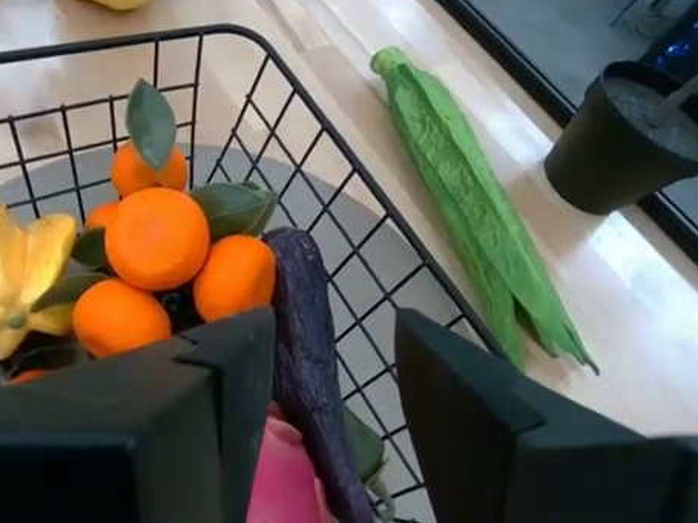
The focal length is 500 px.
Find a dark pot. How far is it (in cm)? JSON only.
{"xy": [608, 164], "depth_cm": 42.8}
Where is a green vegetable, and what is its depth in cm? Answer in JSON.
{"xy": [485, 229], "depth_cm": 36.3}
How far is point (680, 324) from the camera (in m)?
0.430
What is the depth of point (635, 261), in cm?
45.9
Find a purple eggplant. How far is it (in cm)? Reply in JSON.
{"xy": [306, 379], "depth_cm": 22.6}
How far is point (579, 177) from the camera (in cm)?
45.6
